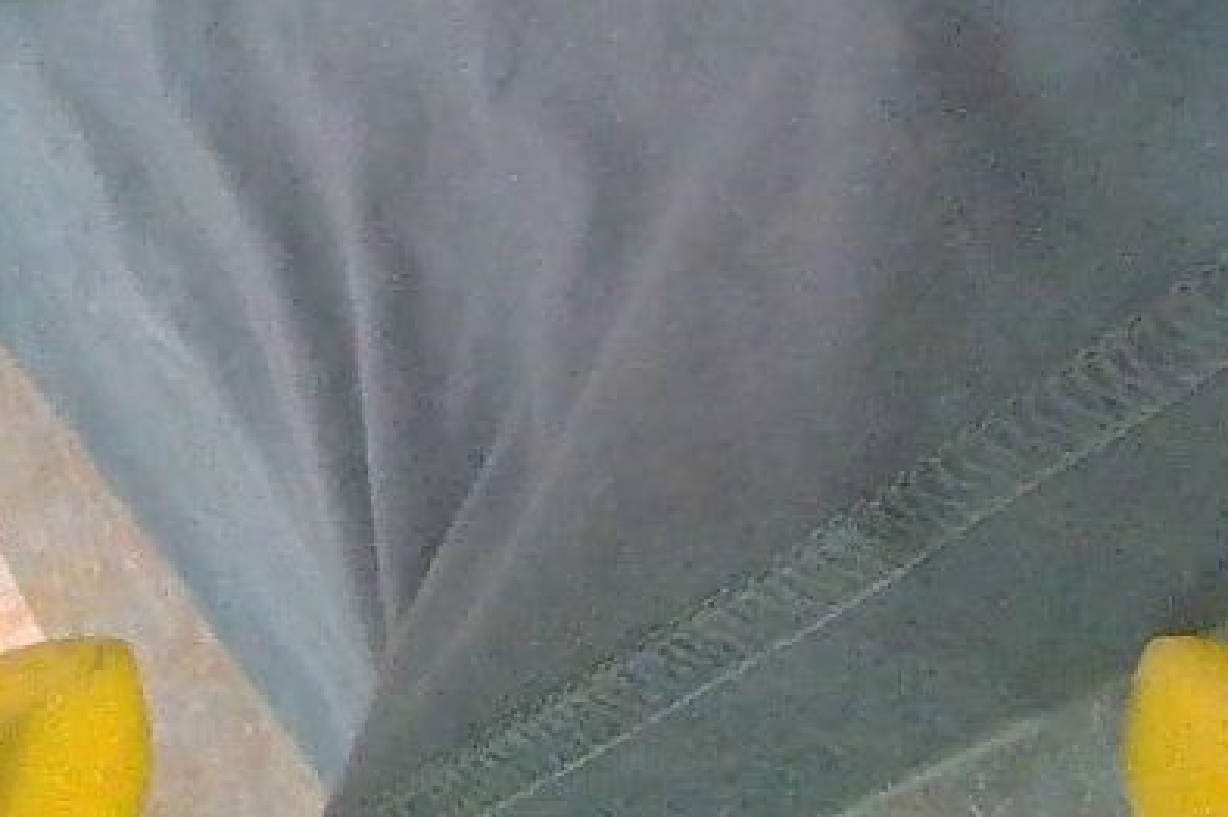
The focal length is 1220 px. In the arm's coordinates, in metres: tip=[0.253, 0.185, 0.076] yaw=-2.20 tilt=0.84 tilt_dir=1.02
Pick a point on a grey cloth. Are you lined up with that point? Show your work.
Grey cloth: pixel (481, 60)
Where the gripper would land if lowered vertically: (1046, 390)
Error right in the picture ≈ -0.093 m
Error up in the picture ≈ 0.012 m
Picture right, in the arm's axes = (cos(yaw), sin(yaw)) = (cos(-2.20), sin(-2.20)) = (-0.589, -0.808)
Picture up, in the arm's axes = (-sin(yaw), cos(yaw)) = (0.808, -0.589)
Move = error right × picture right + error up × picture up = -0.093 × (-0.589, -0.808) + 0.012 × (0.808, -0.589) = (0.064, 0.068) m
Target = tip + move = (0.253, 0.185) + (0.064, 0.068) = (0.317, 0.253) m
Distance to move = √(0.064² + 0.068²) = 0.093 m
Lined up (within 0.02 m)? 0.093 ≥ 0.02, so no
